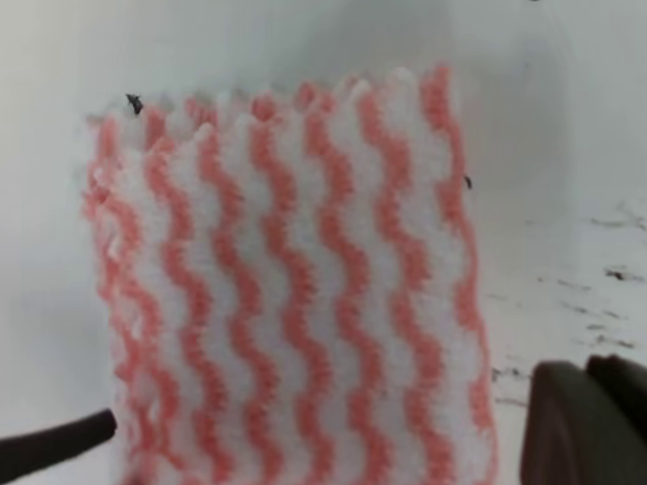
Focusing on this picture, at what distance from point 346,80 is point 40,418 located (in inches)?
4.95

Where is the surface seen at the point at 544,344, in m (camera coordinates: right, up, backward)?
(0.049, -0.023, -0.188)

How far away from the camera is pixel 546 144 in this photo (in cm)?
18.5

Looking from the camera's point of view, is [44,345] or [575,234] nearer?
[575,234]

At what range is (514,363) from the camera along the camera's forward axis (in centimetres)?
19.1

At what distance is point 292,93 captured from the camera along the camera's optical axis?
0.649ft

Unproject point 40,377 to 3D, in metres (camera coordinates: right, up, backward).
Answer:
(-0.079, -0.038, -0.228)

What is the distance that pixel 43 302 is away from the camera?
225mm

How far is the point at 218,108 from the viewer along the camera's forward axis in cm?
20.1

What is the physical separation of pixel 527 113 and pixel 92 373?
13.0 cm

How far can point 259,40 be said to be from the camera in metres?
0.201

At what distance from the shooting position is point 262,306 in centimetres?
17.0

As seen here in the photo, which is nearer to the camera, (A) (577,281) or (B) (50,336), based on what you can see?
(A) (577,281)

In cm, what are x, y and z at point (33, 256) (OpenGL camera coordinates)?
(-7.9, -0.4, -22.5)

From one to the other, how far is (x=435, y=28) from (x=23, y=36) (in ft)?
0.358

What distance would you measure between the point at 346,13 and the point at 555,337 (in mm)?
87

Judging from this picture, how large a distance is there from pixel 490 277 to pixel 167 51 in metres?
0.096

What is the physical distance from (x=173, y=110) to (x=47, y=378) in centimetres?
8.3

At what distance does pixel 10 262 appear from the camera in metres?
0.227

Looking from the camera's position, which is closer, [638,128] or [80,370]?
[638,128]

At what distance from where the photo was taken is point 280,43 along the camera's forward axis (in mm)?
200
